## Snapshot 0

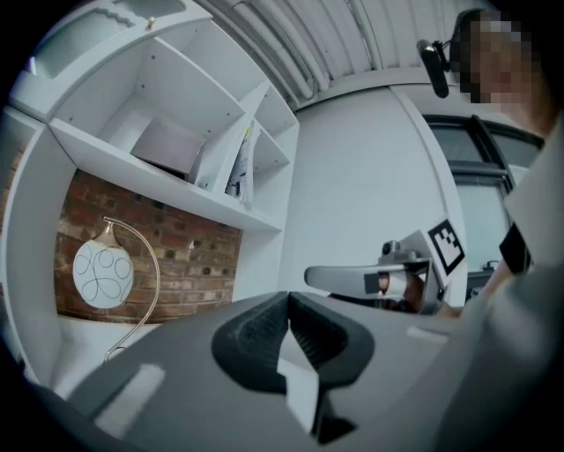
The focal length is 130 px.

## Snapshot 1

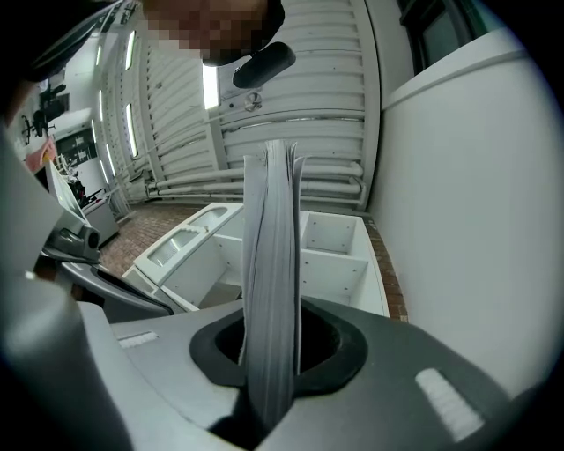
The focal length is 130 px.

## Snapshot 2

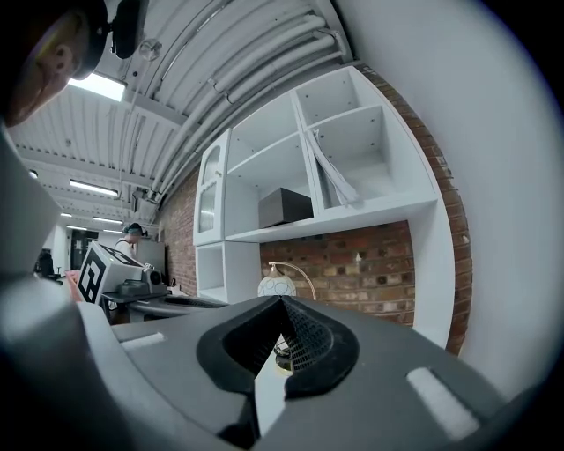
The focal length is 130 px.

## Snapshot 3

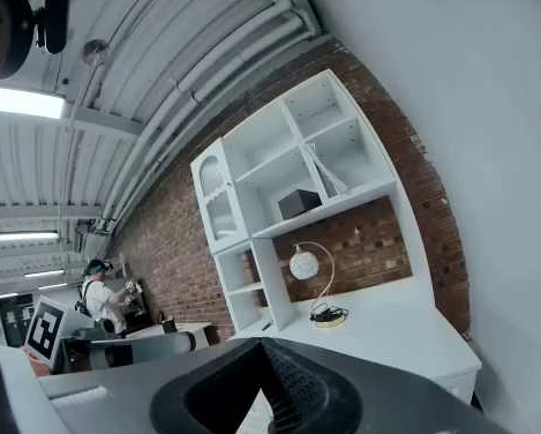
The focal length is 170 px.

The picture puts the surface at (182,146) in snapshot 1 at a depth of 183 centimetres.
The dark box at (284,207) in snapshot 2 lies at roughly 36 centimetres from the camera.
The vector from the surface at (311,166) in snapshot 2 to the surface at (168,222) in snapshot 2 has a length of 306 centimetres.
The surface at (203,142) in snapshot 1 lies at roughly 171 centimetres from the camera.
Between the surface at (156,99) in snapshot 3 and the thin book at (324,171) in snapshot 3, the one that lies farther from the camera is the surface at (156,99) in snapshot 3.
